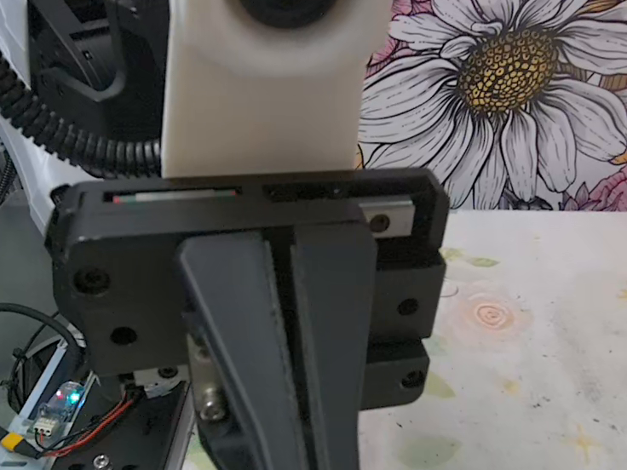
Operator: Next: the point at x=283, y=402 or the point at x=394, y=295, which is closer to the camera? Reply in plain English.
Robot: The point at x=283, y=402 is the nearer one.
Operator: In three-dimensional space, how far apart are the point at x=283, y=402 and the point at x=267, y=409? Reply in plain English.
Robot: Best guess: 3 mm.
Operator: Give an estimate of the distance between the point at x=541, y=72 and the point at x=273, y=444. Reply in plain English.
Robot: About 619 mm.
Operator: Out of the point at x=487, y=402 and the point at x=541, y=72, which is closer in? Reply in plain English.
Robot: That would be the point at x=487, y=402.
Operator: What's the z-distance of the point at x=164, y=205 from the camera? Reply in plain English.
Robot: Looks like 142 mm.
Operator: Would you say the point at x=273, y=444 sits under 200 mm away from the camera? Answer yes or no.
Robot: Yes
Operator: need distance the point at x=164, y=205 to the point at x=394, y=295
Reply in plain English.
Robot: Just about 68 mm.
